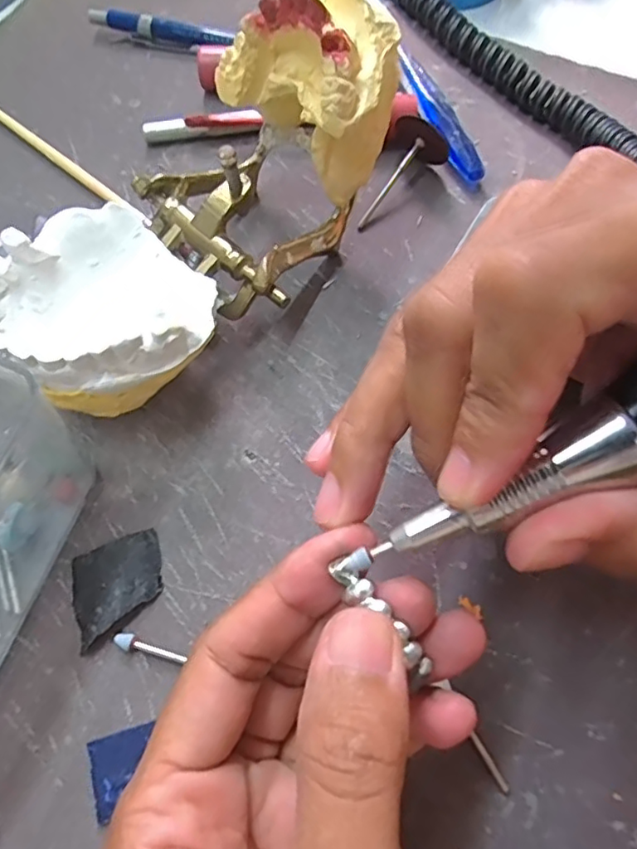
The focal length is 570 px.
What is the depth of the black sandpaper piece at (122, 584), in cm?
17.7
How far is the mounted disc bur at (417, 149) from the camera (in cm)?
23.6
